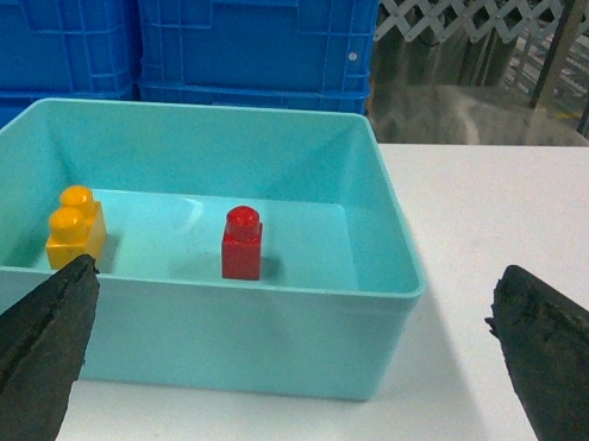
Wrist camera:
Prompt: To guard the red block at column 242, row 245 against a sideways collision with the yellow brick at column 76, row 231, on which side of the red block at column 242, row 245 should a bumper go, left or right?
Response: left

Prompt: After a quarter turn counterclockwise, is the red block at column 242, row 245 above or below the yellow brick at column 76, row 231?
Response: above

